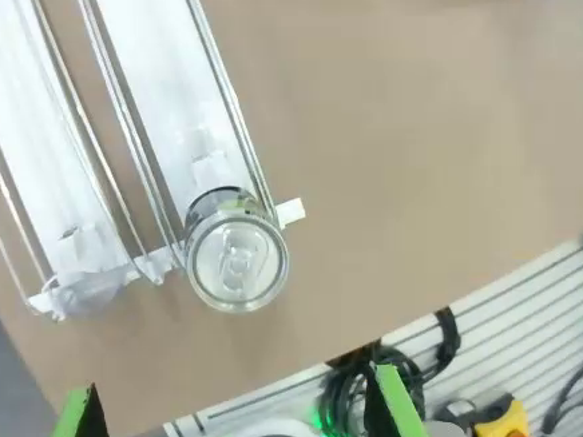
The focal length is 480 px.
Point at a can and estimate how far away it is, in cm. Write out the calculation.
Position in the image: (237, 257)
Endpoints: (185, 249), (286, 249)
Size in the image = 286 - 185 = 101 px
Actual size ≈ 5.4 cm
Distance from the camera = focal length · actual size / size in the image = 480 · 5.4 / 101 = 25.7 cm
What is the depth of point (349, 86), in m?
0.374
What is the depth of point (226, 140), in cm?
37.2
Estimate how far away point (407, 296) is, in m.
0.430
